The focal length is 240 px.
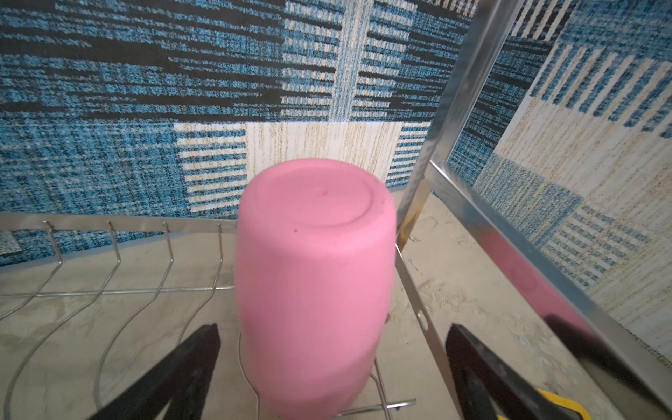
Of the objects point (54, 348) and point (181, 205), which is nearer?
point (54, 348)

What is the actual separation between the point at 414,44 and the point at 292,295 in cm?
36.5

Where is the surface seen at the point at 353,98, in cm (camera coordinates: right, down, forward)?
(2.8, -13.9, 32.3)

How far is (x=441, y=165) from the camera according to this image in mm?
148

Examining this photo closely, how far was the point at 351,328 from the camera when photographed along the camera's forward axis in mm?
85

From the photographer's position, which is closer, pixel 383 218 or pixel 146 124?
pixel 383 218

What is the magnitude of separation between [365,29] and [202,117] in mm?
209

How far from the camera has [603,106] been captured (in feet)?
0.926

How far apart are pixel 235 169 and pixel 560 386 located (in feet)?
1.273

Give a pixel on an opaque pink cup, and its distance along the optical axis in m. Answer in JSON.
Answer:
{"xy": [316, 284], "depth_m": 0.073}

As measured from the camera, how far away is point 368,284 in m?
0.079

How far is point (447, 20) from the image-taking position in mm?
329

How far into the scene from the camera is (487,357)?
0.075 meters

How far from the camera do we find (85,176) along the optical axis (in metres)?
0.221

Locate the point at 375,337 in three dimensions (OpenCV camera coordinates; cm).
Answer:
(1.8, 5.1, 10.0)

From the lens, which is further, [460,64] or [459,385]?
[460,64]

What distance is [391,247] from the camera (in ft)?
0.277

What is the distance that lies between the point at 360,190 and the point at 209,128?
8.97 inches
